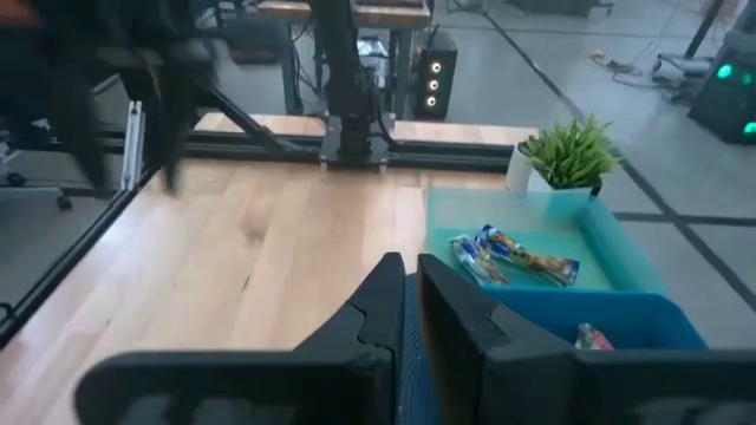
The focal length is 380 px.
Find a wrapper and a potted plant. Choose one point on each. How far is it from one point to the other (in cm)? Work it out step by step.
Wrapper: pixel (558, 267), depth ~ 50.6 cm
Potted plant: pixel (568, 154), depth ~ 54.9 cm
Offset in the image plane ~ 16.2 cm
Depth offset = 54.9 - 50.6 = 4.3 cm
Distance = sqrt(offset in the image plane**2 + depth offset**2) = sqrt(16.2**2 + 4.3**2) = 16.8 cm
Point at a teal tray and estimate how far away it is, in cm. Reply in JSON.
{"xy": [562, 224], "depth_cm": 60.4}
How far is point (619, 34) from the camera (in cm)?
501.2
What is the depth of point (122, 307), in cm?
45.8
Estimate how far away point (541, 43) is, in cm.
516.2
